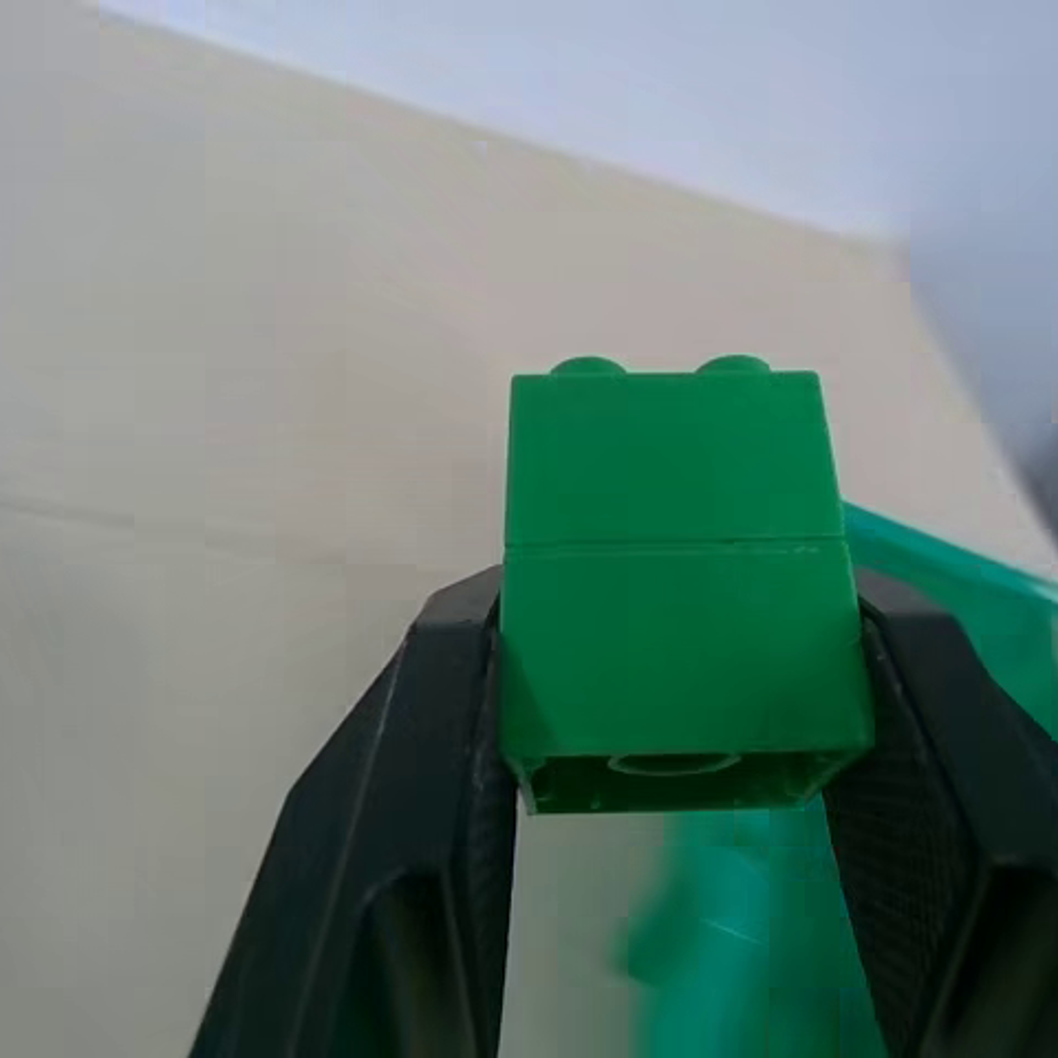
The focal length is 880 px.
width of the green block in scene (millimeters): 31
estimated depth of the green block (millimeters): 77
